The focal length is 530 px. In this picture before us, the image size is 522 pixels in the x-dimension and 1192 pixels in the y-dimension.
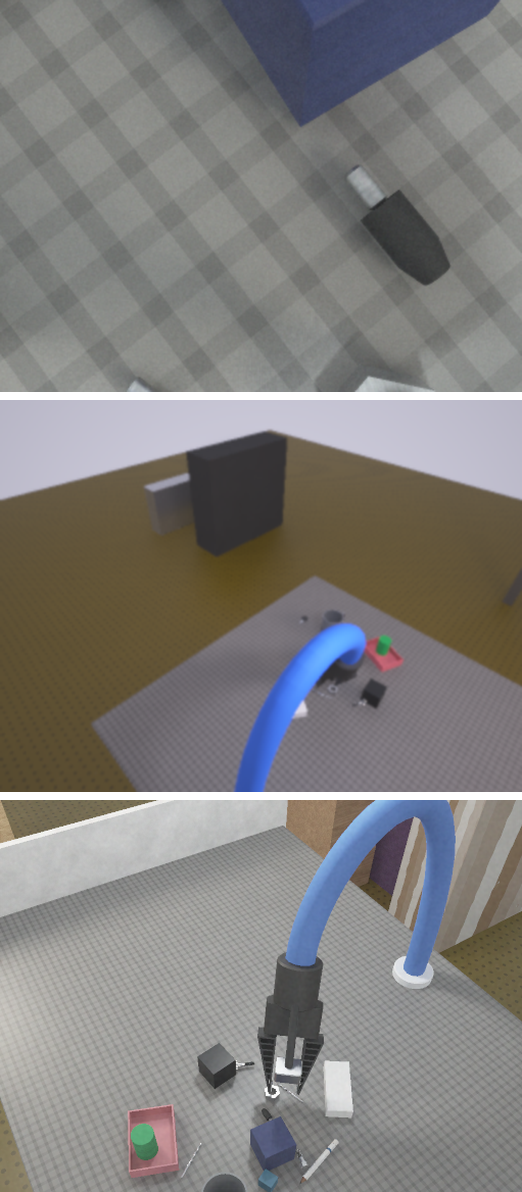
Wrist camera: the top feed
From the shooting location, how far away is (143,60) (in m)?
0.139

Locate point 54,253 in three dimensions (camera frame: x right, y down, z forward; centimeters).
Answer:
(-5.1, 1.4, 13.3)

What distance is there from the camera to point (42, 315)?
13.2 cm

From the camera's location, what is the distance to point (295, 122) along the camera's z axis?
0.442 feet

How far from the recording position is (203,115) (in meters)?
0.136

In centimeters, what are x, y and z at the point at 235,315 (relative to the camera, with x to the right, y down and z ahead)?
(-0.6, 2.9, 13.0)

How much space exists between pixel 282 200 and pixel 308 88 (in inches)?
1.40

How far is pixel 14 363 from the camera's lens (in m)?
0.131

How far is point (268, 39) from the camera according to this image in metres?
0.110

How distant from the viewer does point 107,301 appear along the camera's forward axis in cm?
13.1

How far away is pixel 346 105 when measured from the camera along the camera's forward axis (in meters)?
0.135

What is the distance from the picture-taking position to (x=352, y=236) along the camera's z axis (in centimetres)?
13.1

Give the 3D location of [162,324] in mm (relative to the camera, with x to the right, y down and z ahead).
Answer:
(-24, 31, 130)
